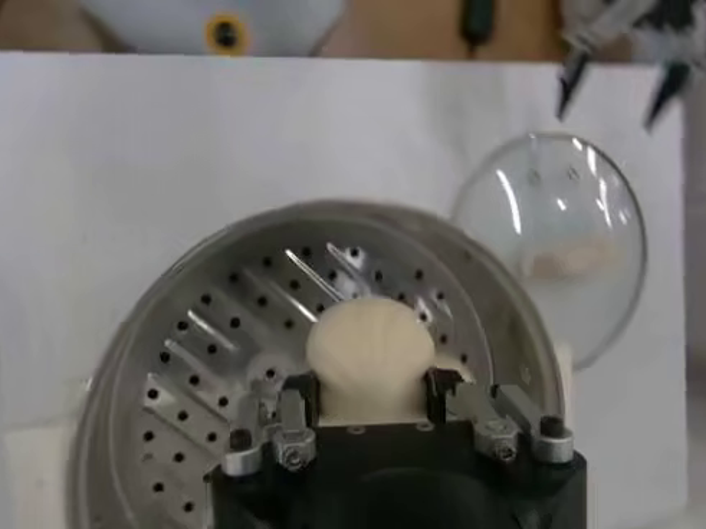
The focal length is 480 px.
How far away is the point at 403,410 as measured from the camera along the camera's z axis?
20.8 cm

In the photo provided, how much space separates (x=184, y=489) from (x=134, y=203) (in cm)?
25.6

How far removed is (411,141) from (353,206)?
277mm

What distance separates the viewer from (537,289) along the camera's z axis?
0.555 metres

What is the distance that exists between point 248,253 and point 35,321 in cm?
23.9

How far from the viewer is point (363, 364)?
0.702 feet

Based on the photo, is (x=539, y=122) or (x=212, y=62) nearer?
(x=212, y=62)

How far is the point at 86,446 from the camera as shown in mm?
249

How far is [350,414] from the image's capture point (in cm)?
20.6

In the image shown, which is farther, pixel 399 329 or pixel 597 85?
pixel 597 85

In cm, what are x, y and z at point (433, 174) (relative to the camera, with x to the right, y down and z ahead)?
(8.8, -9.8, 52.4)

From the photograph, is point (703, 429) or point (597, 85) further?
point (703, 429)

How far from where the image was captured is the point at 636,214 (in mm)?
600

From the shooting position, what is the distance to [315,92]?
0.484 metres

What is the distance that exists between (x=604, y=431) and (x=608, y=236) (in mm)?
245

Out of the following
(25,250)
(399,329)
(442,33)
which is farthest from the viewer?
(442,33)

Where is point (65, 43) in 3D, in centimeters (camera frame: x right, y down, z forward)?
(-62.4, -47.8, 102.7)

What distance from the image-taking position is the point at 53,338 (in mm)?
421

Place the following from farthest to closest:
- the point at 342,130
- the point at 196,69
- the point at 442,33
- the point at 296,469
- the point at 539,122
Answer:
the point at 442,33, the point at 539,122, the point at 342,130, the point at 196,69, the point at 296,469

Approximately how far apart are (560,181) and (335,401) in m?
0.462

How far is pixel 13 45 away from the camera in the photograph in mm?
998

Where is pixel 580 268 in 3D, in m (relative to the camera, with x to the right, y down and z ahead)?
(0.242, 0.004, 0.508)

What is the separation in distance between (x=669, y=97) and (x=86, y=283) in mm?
575
